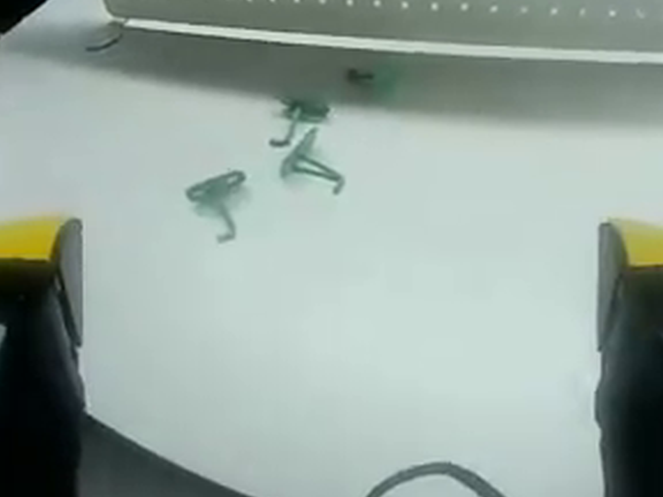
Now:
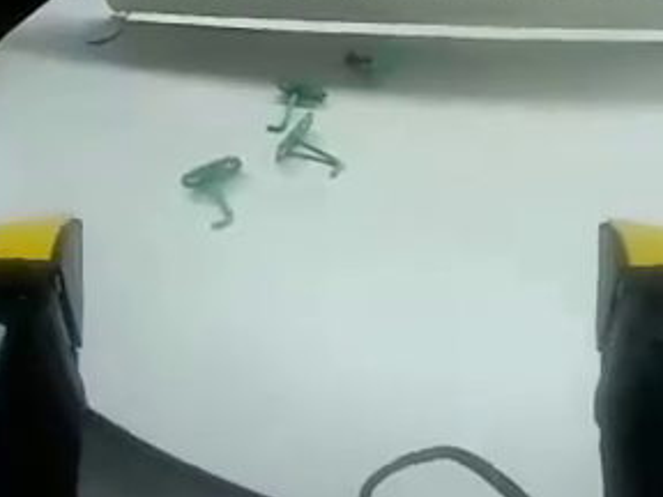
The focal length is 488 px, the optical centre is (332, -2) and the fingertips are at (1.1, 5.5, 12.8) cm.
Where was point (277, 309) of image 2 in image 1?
[282, 322]
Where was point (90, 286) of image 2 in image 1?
[90, 288]
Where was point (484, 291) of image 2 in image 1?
[484, 306]
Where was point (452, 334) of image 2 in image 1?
[452, 348]
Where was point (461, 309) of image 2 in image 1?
[461, 324]
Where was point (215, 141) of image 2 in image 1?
[219, 154]
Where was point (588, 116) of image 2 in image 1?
[585, 136]
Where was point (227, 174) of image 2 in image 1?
[230, 187]
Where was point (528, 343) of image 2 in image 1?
[526, 356]
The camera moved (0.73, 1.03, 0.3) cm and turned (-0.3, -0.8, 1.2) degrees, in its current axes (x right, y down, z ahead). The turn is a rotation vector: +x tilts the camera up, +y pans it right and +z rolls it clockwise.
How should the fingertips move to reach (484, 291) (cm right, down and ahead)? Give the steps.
Match in image 1: (484, 306)
Lens distortion: too large to triangulate
Estimated depth ~ 21.6 cm
Right of the camera ~ 8.1 cm
Down from the camera ~ 15.6 cm
Offset = (right, down, depth) - fingertips = (8.1, 15.6, 21.6) - (1.1, 5.5, 12.8) = (7.0, 10.1, 8.8) cm
If I closed now, would that point be between the fingertips? no
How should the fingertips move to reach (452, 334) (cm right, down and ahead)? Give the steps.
Match in image 1: (452, 348)
Lens distortion: too large to triangulate
Estimated depth ~ 19.8 cm
Right of the camera ~ 6.1 cm
Down from the camera ~ 17.0 cm
Offset = (right, down, depth) - fingertips = (6.1, 17.0, 19.8) - (1.1, 5.5, 12.8) = (5.0, 11.5, 7.0) cm
If I closed now, would that point be between the fingertips? no
